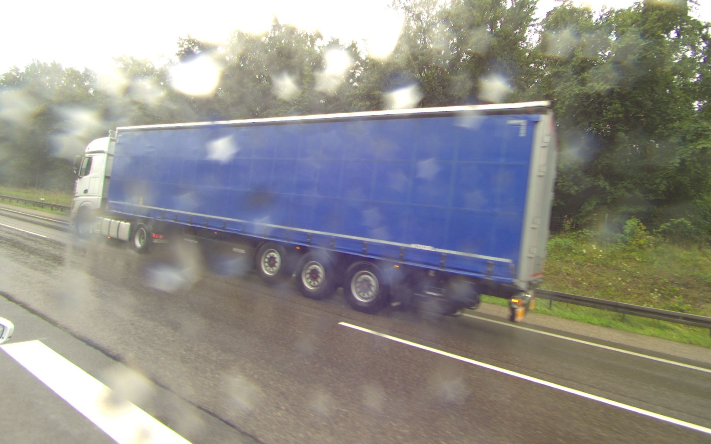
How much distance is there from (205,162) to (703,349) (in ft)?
44.8

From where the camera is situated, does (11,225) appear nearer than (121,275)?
No

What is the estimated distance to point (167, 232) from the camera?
35.2ft

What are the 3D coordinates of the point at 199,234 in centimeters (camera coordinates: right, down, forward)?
(-416, 7, 965)

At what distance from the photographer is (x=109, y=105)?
3949cm

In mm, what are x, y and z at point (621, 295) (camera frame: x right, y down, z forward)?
(9091, 2100, 12580)

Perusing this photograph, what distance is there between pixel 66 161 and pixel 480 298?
60.3 m

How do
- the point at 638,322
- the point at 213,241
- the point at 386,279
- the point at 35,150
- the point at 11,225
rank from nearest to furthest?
the point at 386,279, the point at 213,241, the point at 638,322, the point at 11,225, the point at 35,150

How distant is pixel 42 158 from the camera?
5716cm

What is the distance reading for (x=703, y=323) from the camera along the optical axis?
10.1m

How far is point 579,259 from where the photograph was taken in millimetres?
13974

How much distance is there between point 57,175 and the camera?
168 feet

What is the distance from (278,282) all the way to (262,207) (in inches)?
70.7

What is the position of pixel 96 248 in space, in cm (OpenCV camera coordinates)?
(-781, 49, 1093)

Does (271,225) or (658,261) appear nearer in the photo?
(271,225)

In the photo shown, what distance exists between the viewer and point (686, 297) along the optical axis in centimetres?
1191

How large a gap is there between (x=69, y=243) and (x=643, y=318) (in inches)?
720

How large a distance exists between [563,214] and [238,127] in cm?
776

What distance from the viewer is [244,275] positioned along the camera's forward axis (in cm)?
931

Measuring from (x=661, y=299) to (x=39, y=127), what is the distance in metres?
63.9

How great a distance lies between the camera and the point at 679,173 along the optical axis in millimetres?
16607

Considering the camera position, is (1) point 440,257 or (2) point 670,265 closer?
(1) point 440,257

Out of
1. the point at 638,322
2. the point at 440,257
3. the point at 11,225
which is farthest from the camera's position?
the point at 11,225
